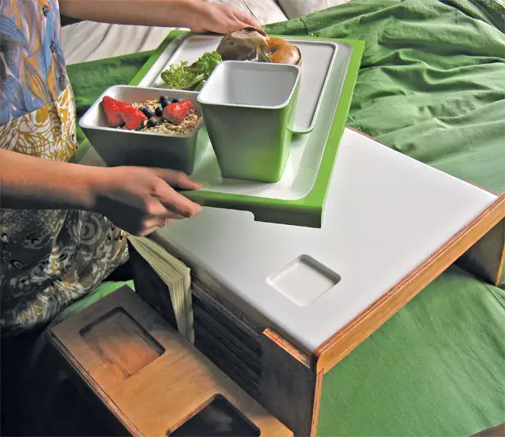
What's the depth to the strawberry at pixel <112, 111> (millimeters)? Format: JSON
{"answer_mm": 1002}
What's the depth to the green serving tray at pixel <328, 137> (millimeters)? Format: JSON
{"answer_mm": 1040}
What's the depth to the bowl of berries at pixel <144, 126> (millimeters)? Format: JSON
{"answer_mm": 996}
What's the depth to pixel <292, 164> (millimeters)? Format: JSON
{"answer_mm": 1026}
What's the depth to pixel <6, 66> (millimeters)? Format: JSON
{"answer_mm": 1072}
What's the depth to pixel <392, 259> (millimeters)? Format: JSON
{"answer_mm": 1034}
